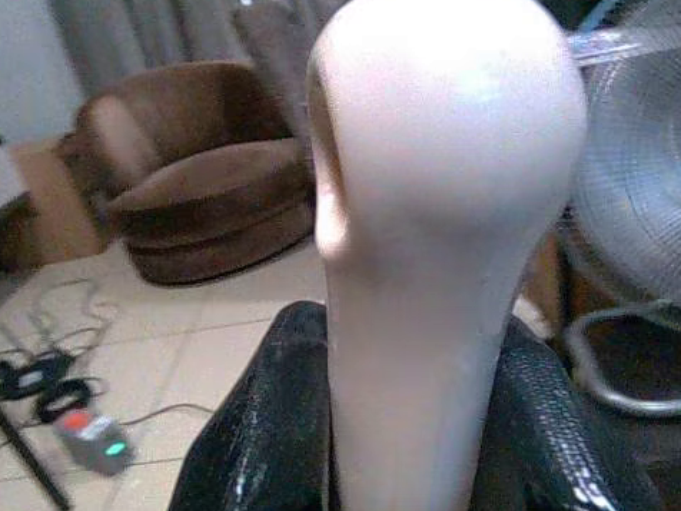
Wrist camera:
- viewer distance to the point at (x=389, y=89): 58 mm
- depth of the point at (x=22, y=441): 1132 mm
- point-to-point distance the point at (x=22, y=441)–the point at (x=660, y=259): 1158 mm
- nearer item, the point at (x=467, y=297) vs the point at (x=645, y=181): the point at (x=467, y=297)
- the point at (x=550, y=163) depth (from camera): 60 mm
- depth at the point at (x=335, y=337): 66 mm
